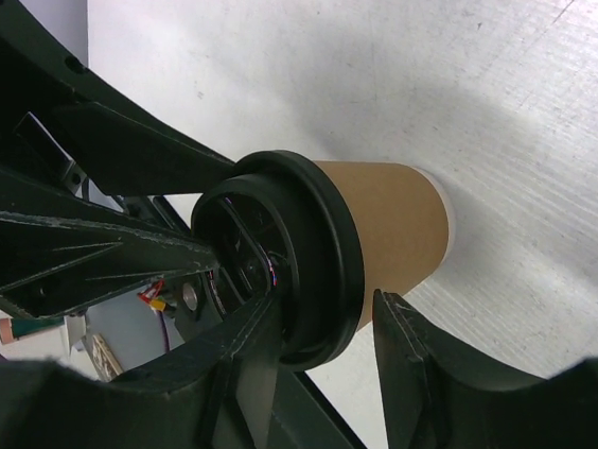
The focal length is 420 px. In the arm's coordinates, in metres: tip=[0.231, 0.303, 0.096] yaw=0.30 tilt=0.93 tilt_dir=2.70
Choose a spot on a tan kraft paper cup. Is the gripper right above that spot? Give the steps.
Tan kraft paper cup: at (399, 206)
Going straight down, the gripper lands at: (321, 284)
Offset right in the picture ≈ 0.000 m
Offset up in the picture ≈ 0.021 m
Picture right, in the arm's axes = (cos(yaw), sin(yaw)) = (cos(0.30), sin(0.30)) = (0.955, 0.296)
Picture up, in the arm's axes = (-sin(yaw), cos(yaw)) = (-0.296, 0.955)
Move = offset right × picture right + offset up × picture up = 0.000 × (0.955, 0.296) + 0.021 × (-0.296, 0.955) = (-0.006, 0.020) m
Goal = tip + move = (0.231, 0.303) + (-0.006, 0.020) = (0.225, 0.323) m
Distance to move = √((-0.006)² + 0.020²) = 0.021 m
Lined up (within 0.02 m)? 0.021 ≥ 0.02, so no
